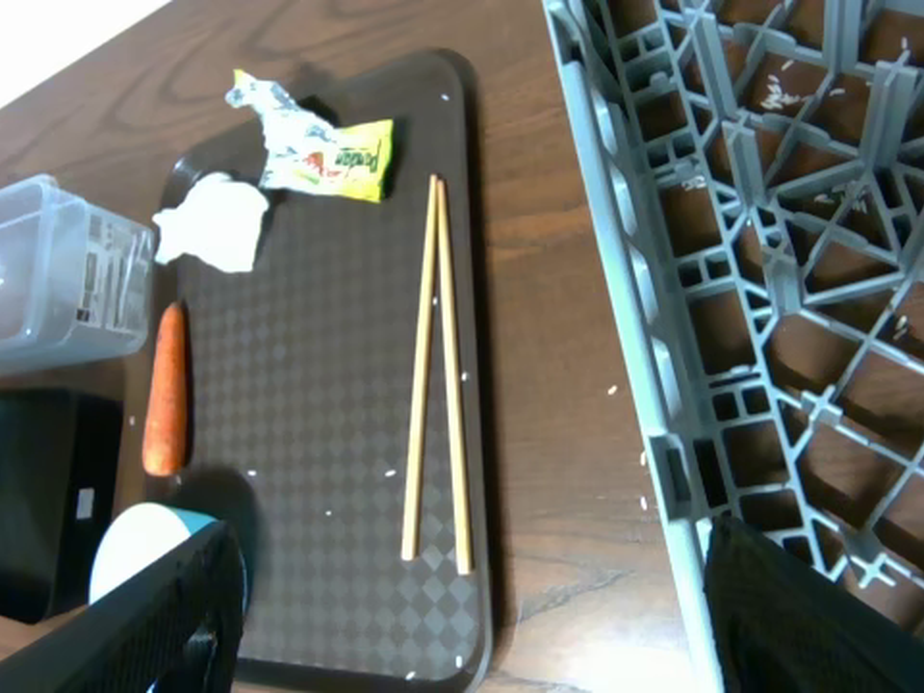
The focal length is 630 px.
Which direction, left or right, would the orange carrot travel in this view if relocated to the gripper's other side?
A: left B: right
B
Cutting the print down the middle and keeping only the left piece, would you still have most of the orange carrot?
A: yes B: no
A
